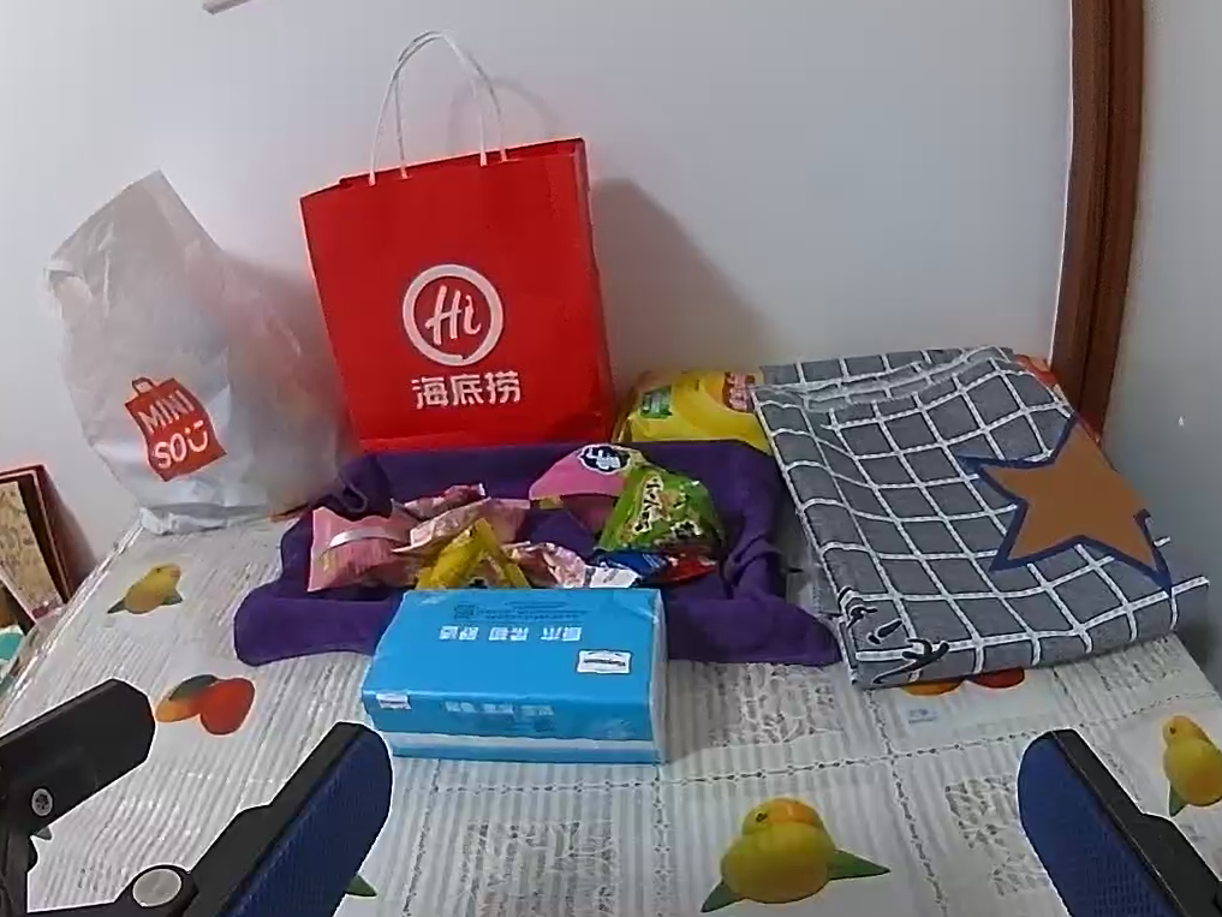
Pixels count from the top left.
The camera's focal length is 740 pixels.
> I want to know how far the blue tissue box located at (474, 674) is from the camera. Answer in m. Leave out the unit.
0.36
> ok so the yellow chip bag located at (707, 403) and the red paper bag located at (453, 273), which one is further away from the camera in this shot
yellow chip bag
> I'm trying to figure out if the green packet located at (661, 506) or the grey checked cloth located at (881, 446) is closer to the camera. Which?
green packet
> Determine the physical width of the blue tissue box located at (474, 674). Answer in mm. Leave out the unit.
92
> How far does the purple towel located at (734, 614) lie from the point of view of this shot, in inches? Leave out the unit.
17
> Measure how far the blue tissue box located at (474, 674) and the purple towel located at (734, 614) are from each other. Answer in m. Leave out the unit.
0.15
